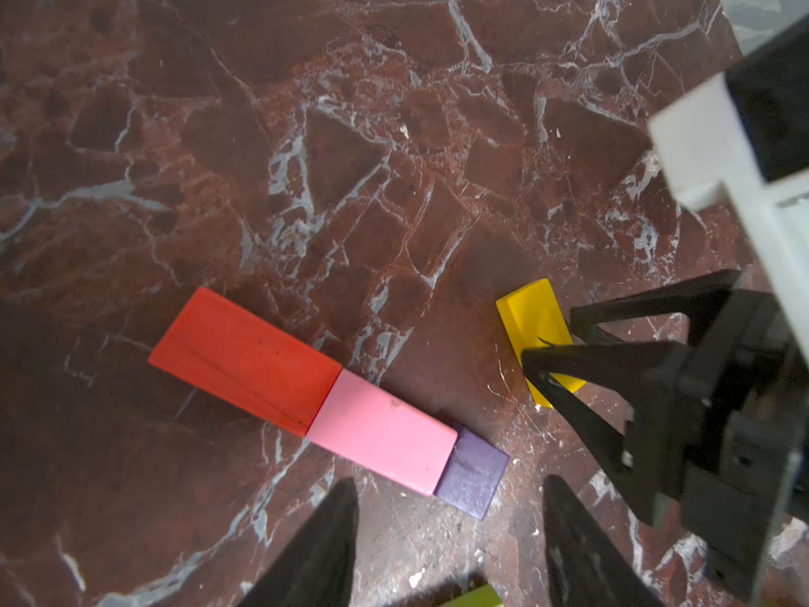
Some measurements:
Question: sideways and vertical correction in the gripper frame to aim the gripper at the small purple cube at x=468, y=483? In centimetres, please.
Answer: right by 1 cm, down by 5 cm

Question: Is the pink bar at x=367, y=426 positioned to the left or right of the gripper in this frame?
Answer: left

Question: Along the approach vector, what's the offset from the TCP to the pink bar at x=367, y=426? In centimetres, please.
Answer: 4 cm

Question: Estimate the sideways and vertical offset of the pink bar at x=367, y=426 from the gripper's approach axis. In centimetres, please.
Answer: left by 3 cm, down by 2 cm

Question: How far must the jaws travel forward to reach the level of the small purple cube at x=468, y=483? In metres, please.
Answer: 0.04 m

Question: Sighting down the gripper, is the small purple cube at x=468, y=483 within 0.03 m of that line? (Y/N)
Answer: N

